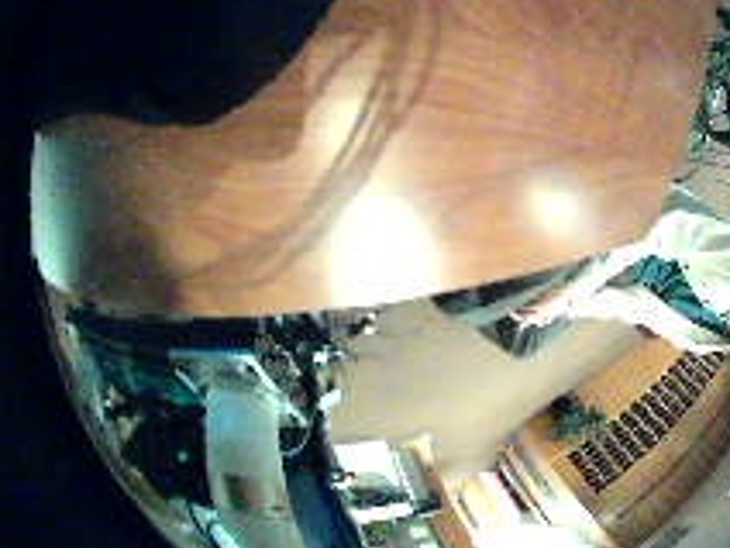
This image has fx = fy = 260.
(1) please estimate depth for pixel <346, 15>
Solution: 8.1 centimetres
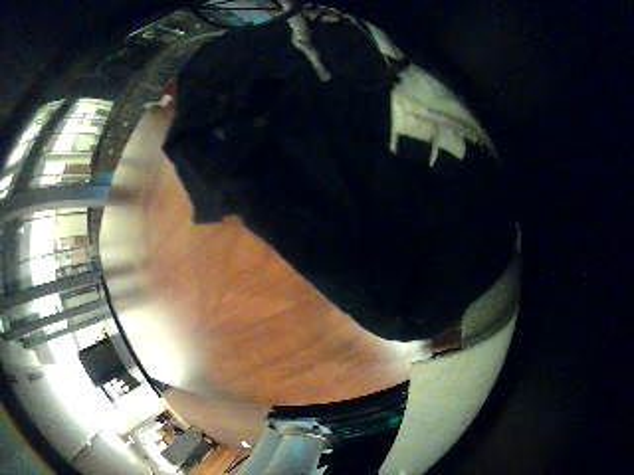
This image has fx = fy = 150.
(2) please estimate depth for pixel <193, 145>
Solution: 11.6 centimetres
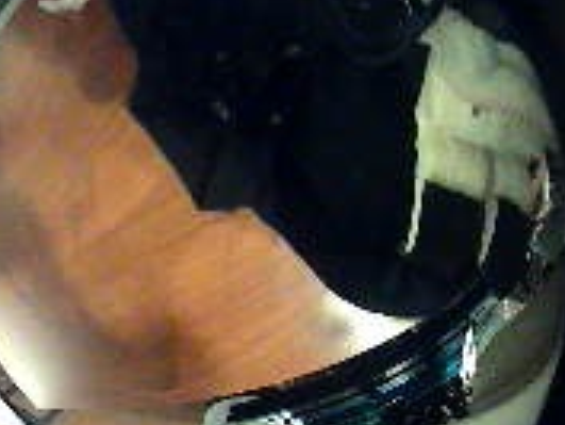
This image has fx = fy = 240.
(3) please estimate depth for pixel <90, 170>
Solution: 19.1 centimetres
